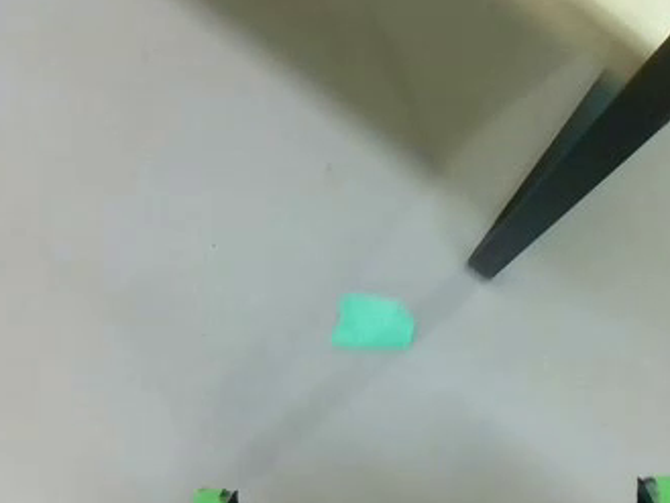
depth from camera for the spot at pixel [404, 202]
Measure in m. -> approx. 0.281 metres
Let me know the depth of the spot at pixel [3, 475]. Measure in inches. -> approx. 10.0 inches
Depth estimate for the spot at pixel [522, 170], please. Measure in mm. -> approx. 286 millimetres
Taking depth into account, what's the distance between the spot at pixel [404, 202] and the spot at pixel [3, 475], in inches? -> approx. 7.4 inches
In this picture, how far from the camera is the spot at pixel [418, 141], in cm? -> approx. 28.7 centimetres
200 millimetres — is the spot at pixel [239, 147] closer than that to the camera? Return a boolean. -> false
